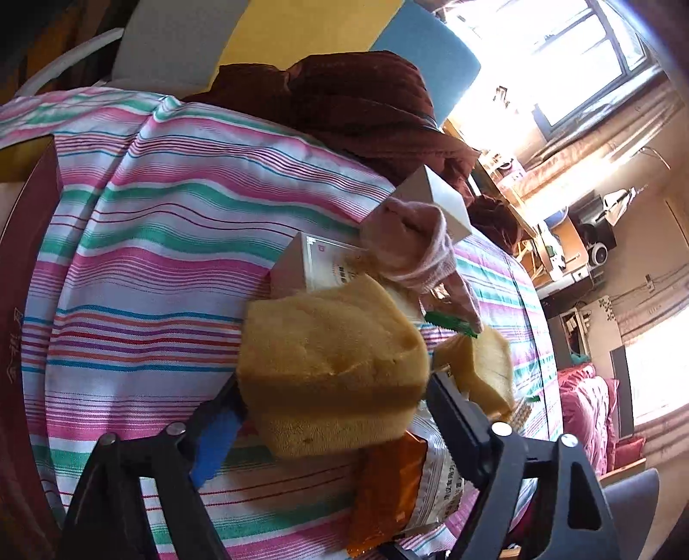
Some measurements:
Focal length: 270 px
d(the pink sock near (x=413, y=245), point (x=319, y=154))	20 cm
d(point (x=504, y=176), point (x=405, y=151))	115 cm
d(point (x=332, y=106), point (x=339, y=380))	33 cm
d(point (x=370, y=314), point (x=488, y=355))	17 cm
distance camera to point (x=339, y=380)	8 cm
sensor-to-pink sock near (x=413, y=245) distance	15 cm
